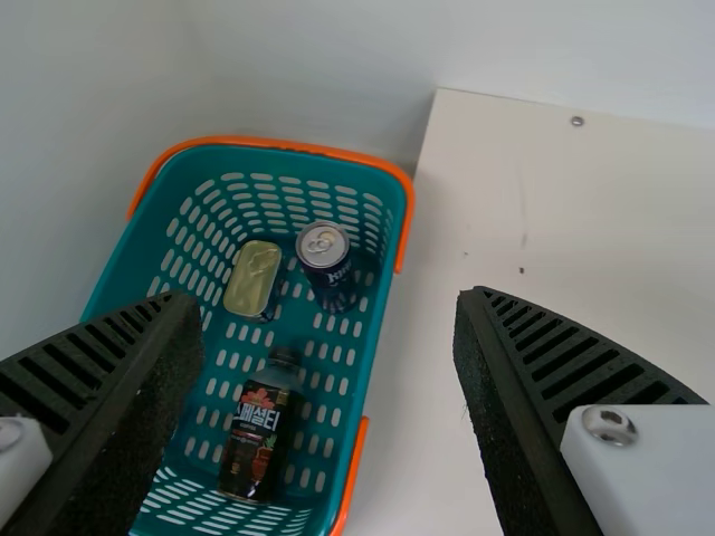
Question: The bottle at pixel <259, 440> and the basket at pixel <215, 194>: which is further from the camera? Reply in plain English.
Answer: Depth comparison of the bottle at pixel <259, 440> and the basket at pixel <215, 194>: the farther is the basket.

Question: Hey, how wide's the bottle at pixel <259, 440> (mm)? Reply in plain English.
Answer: The bottle at pixel <259, 440> measures 66 millimetres across.

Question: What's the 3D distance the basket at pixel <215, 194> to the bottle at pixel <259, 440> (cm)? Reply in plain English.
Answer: As the crow flies, the basket at pixel <215, 194> to the bottle at pixel <259, 440> is 28.6 centimetres.

